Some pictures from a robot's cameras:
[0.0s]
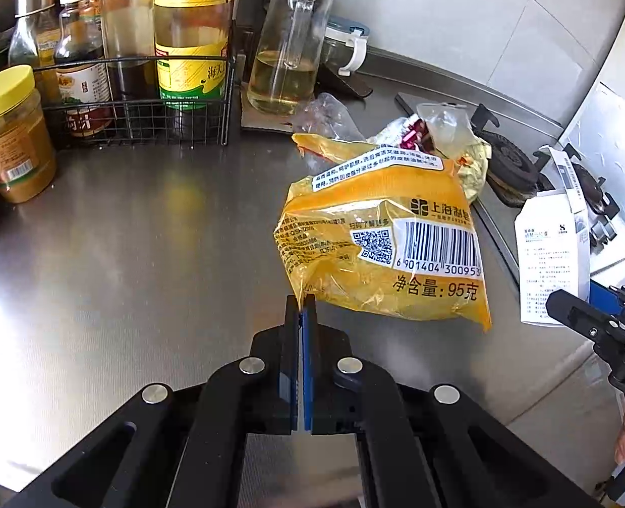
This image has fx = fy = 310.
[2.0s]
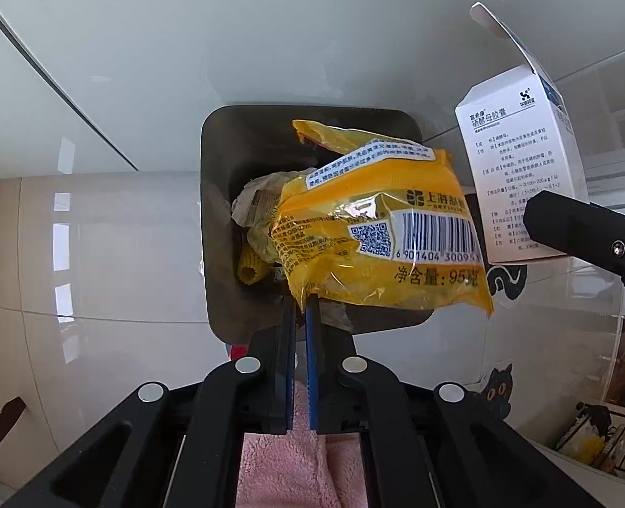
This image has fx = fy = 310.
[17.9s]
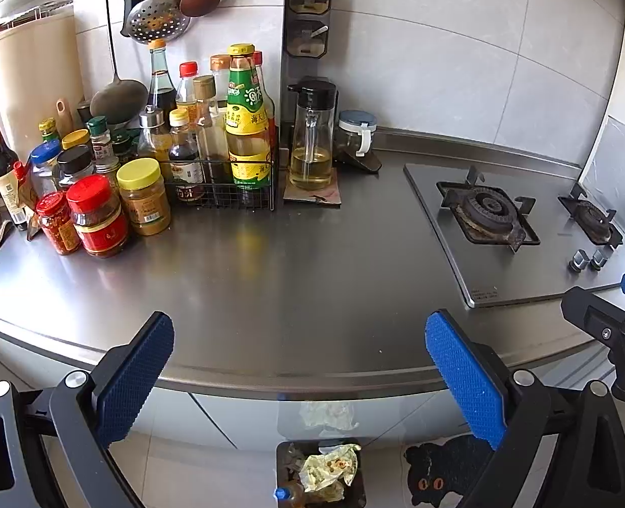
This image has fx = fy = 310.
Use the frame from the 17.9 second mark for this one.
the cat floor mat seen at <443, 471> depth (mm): 844
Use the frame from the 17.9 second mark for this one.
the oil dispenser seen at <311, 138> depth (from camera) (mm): 491
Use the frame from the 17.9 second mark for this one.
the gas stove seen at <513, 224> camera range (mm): 477
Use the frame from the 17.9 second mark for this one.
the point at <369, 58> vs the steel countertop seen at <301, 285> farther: point at <369, 58>
